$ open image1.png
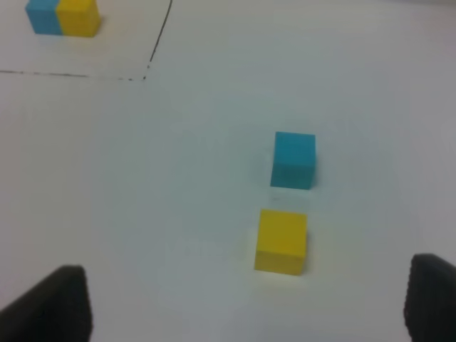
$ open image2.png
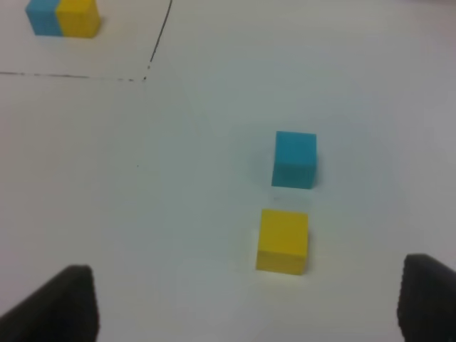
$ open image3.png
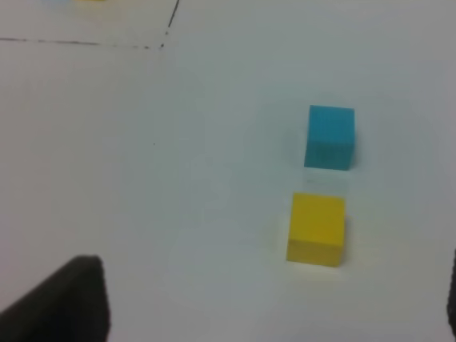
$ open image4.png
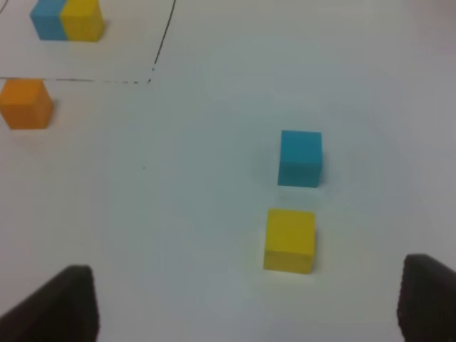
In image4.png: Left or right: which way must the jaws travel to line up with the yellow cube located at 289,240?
Right
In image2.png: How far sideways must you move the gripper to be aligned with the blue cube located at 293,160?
66 millimeters to the right
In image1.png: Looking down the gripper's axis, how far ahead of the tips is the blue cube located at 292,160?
276 millimeters
